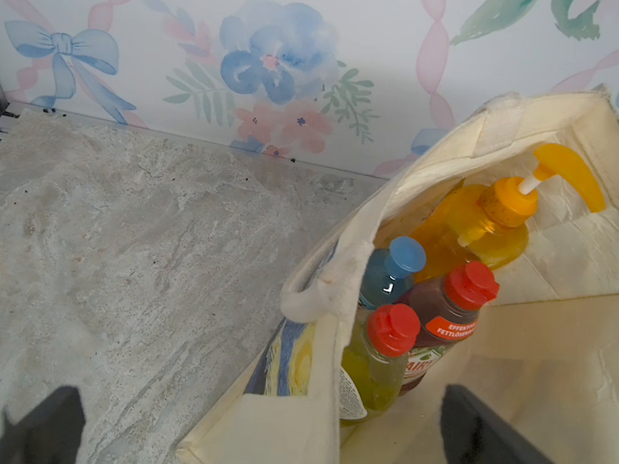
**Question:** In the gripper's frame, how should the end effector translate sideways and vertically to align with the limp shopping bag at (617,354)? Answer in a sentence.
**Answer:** Go 0.267 meters to the right and 0.145 meters down.

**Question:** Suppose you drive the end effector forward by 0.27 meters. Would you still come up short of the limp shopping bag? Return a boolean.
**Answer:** false

